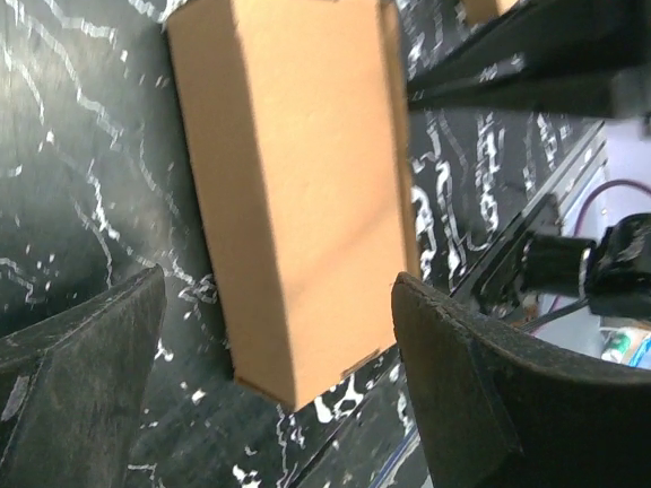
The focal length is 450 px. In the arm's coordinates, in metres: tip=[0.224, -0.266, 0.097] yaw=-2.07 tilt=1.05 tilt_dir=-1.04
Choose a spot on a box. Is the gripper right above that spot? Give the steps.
Box: pixel (291, 81)
Spot straight below the gripper: (165, 260)
Error right in the picture ≈ 0.028 m
Error up in the picture ≈ 0.077 m
Picture right, in the arm's axes = (cos(yaw), sin(yaw)) = (cos(-2.07), sin(-2.07)) = (-0.479, -0.878)
Picture up, in the arm's axes = (-sin(yaw), cos(yaw)) = (0.878, -0.479)
Move = error right · picture right + error up · picture up = 0.028 · (-0.479, -0.878) + 0.077 · (0.878, -0.479) = (0.054, -0.061) m
Goal = tip + move = (0.224, -0.266) + (0.054, -0.061) = (0.278, -0.327) m
Length of the move = √(0.054² + (-0.061)²) = 0.081 m
Lined up (within 0.02 m)? 0.081 ≥ 0.02, so no
